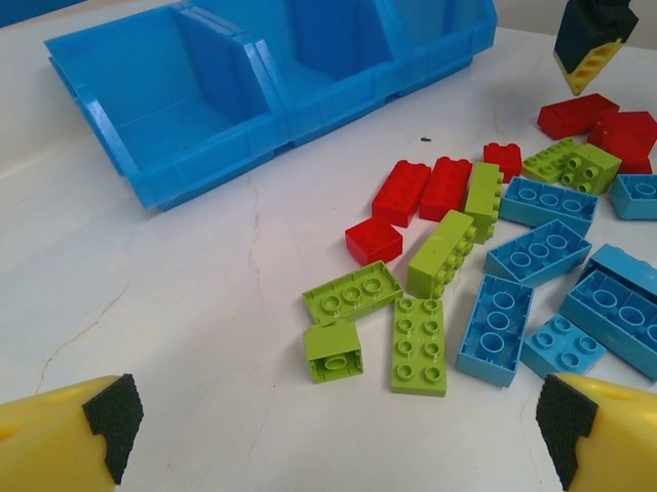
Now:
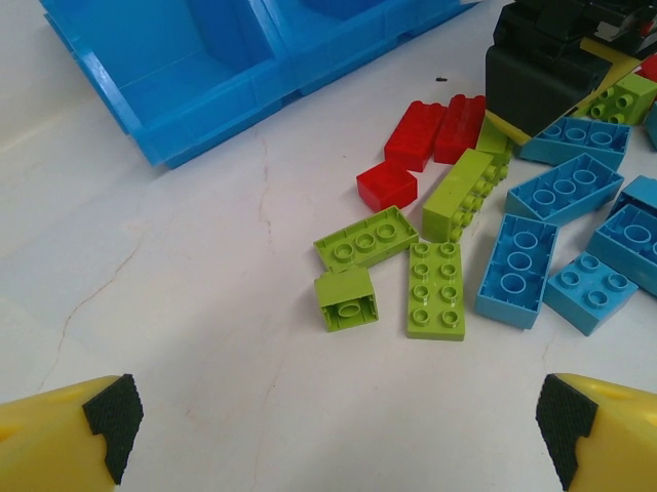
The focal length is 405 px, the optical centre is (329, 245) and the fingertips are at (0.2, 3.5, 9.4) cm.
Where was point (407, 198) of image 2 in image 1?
[392, 253]
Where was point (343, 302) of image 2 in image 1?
[330, 356]
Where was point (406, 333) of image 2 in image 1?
[390, 388]
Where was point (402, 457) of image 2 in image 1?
out of view
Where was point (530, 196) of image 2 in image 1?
[507, 257]
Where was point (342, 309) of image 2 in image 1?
[329, 362]
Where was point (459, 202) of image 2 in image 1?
[442, 261]
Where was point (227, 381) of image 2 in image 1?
[211, 432]
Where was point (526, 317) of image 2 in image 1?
[504, 375]
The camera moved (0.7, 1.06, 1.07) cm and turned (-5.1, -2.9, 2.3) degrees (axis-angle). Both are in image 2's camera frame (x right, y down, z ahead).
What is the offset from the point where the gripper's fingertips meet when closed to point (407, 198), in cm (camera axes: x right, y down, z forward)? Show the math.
In image 1: (392, 253)
Lens distortion: small
With the camera's turn undone = (392, 253) rotated by (5.1, 2.9, -2.3) degrees = (413, 214)
Parallax in y = 214 - 198 = 16 px
Pixels from centre = 214 - 245 = -31 px
Depth = (focal length * move down - pixels from centre * move ahead) / parallax = (405 * 1.06 - (-31) * 1.07) / 16 = (429.3 - (-33.17)) / 16 = 462.47 / 16 = 28.9 cm
Right of the camera = (x - centre x) * depth / focal length = (407 - 329) * 28.9 / 405 = 5.6 cm
Down from the camera = (y - centre y) * depth / focal length = (198 - 245) * 28.9 / 405 = -3.4 cm
Offset = (right, down, depth) - fingertips = (5.6, -3.4, 28.9) - (0.2, 3.5, 9.4) = (5.4, -6.9, 19.5) cm
Between the fingers? no
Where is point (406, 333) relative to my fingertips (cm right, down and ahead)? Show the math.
In image 1: (390, 388)
Lens distortion: small
With the camera's turn undone = (390, 388) rotated by (5.1, 2.9, -2.3) degrees = (414, 347)
Parallax in y = 347 - 333 = 14 px
Pixels from centre = 347 - 245 = 102 px
Depth = (focal length * move down - pixels from centre * move ahead) / parallax = (405 * 1.06 - 102 * 1.07) / 14 = (429.3 - 109.14) / 14 = 320.16 / 14 = 22.9 cm
Right of the camera = (x - centre x) * depth / focal length = (406 - 329) * 22.9 / 405 = 4.4 cm
Down from the camera = (y - centre y) * depth / focal length = (333 - 245) * 22.9 / 405 = 5.0 cm
Offset = (right, down, depth) - fingertips = (4.4, 5.0, 22.9) - (0.2, 3.5, 9.4) = (4.2, 1.5, 13.5) cm
Between the fingers? no
